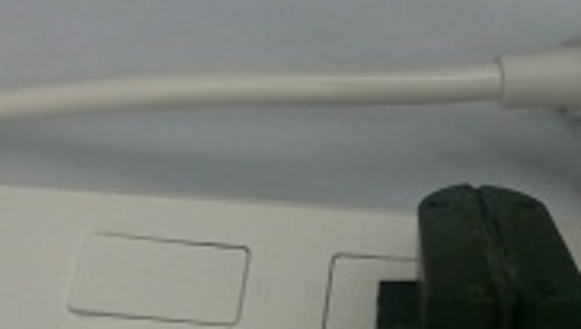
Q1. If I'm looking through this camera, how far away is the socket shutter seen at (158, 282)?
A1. Approx. 125 millimeters

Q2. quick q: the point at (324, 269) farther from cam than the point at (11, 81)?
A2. No

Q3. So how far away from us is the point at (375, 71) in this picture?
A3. Approx. 132 millimeters

